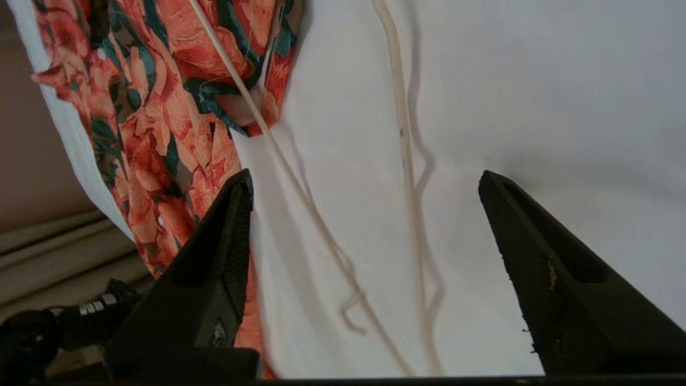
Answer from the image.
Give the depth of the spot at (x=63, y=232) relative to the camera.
Around 122 centimeters.

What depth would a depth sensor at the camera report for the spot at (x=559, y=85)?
Around 11 centimeters.

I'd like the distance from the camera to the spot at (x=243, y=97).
Around 20 centimeters.

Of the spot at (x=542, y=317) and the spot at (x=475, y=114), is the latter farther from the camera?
Yes.

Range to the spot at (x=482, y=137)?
Around 13 centimeters.

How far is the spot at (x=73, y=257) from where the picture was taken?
Around 121 centimeters.

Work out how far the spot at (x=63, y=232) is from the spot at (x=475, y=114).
Around 152 centimeters.

